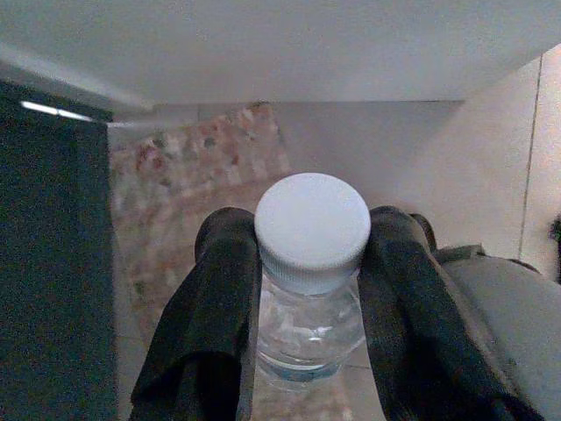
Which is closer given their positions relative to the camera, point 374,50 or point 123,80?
point 374,50

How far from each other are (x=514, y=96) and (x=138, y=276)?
0.790m

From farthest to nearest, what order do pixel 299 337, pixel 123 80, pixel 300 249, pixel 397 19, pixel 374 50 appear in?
pixel 123 80, pixel 374 50, pixel 397 19, pixel 299 337, pixel 300 249

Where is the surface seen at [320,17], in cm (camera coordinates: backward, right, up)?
(-28.3, 2.9, 15.3)

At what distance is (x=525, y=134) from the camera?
59.4 cm

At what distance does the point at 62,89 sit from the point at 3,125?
0.101 meters

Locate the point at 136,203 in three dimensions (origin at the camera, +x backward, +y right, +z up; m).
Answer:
(-0.742, -0.309, 0.010)

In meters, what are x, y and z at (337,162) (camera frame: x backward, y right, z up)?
(-0.659, 0.099, 0.085)

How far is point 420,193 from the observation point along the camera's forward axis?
63.3 cm

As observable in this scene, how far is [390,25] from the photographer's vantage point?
29.8 centimetres

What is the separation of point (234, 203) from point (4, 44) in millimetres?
417

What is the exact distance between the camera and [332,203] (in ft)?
0.277

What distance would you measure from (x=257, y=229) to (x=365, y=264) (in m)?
0.028

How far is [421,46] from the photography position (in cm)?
35.1

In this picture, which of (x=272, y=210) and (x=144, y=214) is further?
(x=144, y=214)

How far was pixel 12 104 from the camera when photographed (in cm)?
54.1

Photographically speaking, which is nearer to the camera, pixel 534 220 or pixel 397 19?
pixel 397 19

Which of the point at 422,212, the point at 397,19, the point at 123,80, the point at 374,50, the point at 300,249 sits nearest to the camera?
the point at 300,249

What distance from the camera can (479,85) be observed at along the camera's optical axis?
1.633 ft

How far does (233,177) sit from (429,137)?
367 millimetres

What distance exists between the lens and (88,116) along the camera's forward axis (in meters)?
0.677

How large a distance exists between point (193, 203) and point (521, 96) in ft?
2.033

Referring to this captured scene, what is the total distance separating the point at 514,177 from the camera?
1.978ft
